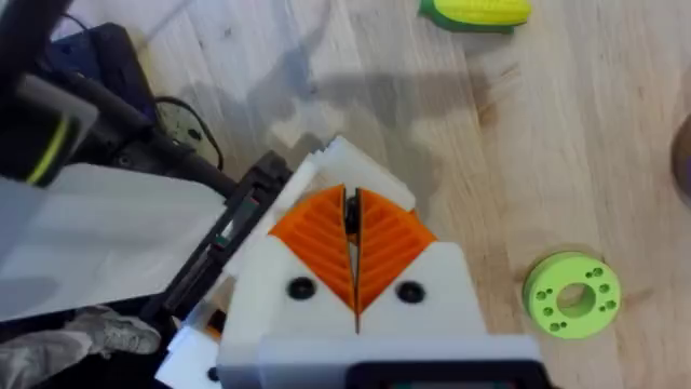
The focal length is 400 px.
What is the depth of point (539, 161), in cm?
37.5
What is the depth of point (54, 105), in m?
0.090
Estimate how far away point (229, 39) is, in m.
0.355
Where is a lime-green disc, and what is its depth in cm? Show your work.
Location: (574, 320)
Edge pixels: (524, 295), (620, 295)
Span in pixels = 620 - 524 = 96 px
Physical span ~ 9.0 cm
Distance = focal length * physical span / span in pixels = 400 * 9.0 / 96 = 37.5 cm
